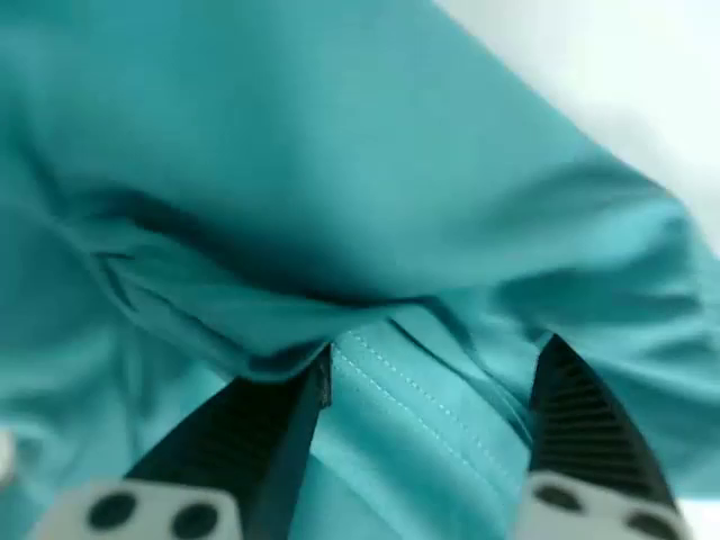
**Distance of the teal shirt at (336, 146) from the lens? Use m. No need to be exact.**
0.12 m

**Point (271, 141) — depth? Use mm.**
120 mm

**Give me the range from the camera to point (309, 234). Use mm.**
128 mm

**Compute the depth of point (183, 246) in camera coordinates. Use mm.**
130 mm

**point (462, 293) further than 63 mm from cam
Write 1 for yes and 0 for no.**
1

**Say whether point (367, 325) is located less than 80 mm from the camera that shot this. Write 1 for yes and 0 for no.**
0

